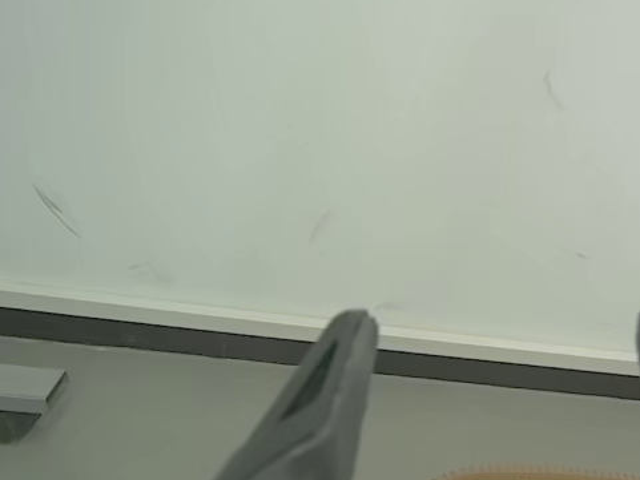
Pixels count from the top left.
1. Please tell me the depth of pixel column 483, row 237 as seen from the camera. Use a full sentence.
The distance between the lens and pixel column 483, row 237 is 0.665 metres.
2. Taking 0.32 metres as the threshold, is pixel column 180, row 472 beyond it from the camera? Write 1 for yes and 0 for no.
1
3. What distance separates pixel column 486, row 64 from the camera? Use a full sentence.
Looking through the camera, pixel column 486, row 64 is about 0.574 metres away.
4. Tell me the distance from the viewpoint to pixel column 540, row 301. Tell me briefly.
Pixel column 540, row 301 sits 0.692 metres from the camera.
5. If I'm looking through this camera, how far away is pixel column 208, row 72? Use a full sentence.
The photo places pixel column 208, row 72 at a depth of 0.634 metres.
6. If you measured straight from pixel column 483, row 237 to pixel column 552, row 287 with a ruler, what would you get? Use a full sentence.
Measured point to point, pixel column 483, row 237 and pixel column 552, row 287 are 0.101 metres apart.
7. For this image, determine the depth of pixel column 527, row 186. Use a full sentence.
In this image, the depth of pixel column 527, row 186 is roughly 0.626 metres.
